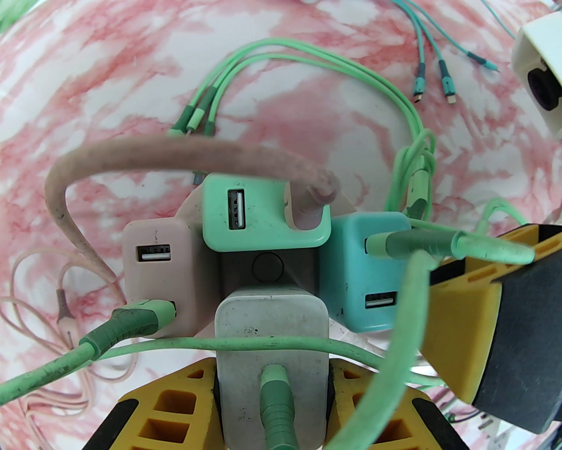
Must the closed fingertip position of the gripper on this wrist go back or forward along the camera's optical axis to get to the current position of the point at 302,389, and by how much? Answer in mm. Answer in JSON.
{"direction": "back", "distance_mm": 21}

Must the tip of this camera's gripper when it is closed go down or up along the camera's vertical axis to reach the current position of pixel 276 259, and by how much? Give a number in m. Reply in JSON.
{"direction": "up", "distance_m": 0.034}

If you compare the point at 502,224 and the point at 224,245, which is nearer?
the point at 224,245

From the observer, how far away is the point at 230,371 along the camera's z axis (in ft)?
0.233

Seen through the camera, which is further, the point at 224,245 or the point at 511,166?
the point at 511,166

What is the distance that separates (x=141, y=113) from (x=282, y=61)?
9.8 centimetres

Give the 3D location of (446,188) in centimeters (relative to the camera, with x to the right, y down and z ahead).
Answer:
(11.4, -2.5, 16.9)

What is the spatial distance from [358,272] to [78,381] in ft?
0.673

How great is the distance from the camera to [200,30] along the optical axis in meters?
0.173

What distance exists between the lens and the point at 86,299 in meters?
0.159

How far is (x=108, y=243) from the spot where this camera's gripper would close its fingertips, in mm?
124

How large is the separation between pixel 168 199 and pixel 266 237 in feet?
0.336

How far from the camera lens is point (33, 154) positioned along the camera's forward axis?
6.46 inches

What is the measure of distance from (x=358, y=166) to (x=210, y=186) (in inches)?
4.43

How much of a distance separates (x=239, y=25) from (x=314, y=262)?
17.4 centimetres

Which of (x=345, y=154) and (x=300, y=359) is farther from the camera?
(x=345, y=154)

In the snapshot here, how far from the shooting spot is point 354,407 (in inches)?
2.43

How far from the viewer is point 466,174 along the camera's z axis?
17.1 cm

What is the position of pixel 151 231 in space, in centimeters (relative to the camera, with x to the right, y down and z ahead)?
(-3.6, 0.2, 8.3)

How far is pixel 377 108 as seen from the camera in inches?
6.75

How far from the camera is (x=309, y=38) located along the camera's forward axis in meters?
0.174

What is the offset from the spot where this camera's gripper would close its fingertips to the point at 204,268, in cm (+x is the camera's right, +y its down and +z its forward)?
(-1.7, -3.2, 0.3)

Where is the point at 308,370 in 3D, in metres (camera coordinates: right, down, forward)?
(0.010, 0.038, 0.072)

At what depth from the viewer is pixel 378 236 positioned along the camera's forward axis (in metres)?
0.084

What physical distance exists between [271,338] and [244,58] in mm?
172
